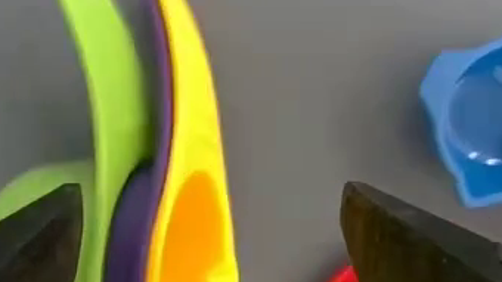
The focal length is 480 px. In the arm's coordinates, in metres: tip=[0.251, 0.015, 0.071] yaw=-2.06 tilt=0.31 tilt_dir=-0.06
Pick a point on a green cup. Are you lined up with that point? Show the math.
Green cup: at (102, 145)
Spot straight below the gripper: (235, 162)
Offset right in the image: about -0.034 m
Offset up in the image: about 0.013 m
Image right, in the arm's axes = (cos(yaw), sin(yaw)) = (cos(-2.06), sin(-2.06)) = (-0.470, -0.883)
Image up, in the arm's axes = (-sin(yaw), cos(yaw)) = (0.883, -0.470)
Move = offset right * image right + offset up * image up = -0.034 * (-0.470, -0.883) + 0.013 * (0.883, -0.470) = (0.027, 0.024) m
Target = tip + move = (0.251, 0.015) + (0.027, 0.024) = (0.278, 0.039) m
Distance to move = sqrt(0.027^2 + 0.024^2) = 0.036 m
Lined up (within 0.02 m)? 0.036 >= 0.02, so no
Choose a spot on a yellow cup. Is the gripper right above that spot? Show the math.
Yellow cup: at (189, 219)
Spot straight below the gripper: (235, 162)
Offset right in the image: about -0.012 m
Offset up in the image: about -0.011 m
Image right, in the arm's axes = (cos(yaw), sin(yaw)) = (cos(-2.06), sin(-2.06)) = (-0.470, -0.883)
Image up, in the arm's axes = (-sin(yaw), cos(yaw)) = (0.883, -0.470)
Move = offset right * image right + offset up * image up = -0.012 * (-0.470, -0.883) + (-0.011) * (0.883, -0.470) = (-0.004, 0.016) m
Target = tip + move = (0.251, 0.015) + (-0.004, 0.016) = (0.247, 0.031) m
Distance to move = sqrt((-0.004)^2 + 0.016^2) = 0.016 m
Lined up (within 0.02 m)? 0.016 < 0.02, so yes
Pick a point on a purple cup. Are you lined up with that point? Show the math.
Purple cup: at (158, 164)
Spot straight below the gripper: (235, 162)
Offset right in the image: about -0.020 m
Offset up in the image: about 0.006 m
Image right, in the arm's axes = (cos(yaw), sin(yaw)) = (cos(-2.06), sin(-2.06)) = (-0.470, -0.883)
Image up, in the arm's axes = (-sin(yaw), cos(yaw)) = (0.883, -0.470)
Move = offset right * image right + offset up * image up = -0.020 * (-0.470, -0.883) + 0.006 * (0.883, -0.470) = (0.015, 0.015) m
Target = tip + move = (0.251, 0.015) + (0.015, 0.015) = (0.266, 0.030) m
Distance to move = sqrt(0.015^2 + 0.015^2) = 0.021 m
Lined up (within 0.02 m)? 0.021 >= 0.02, so no
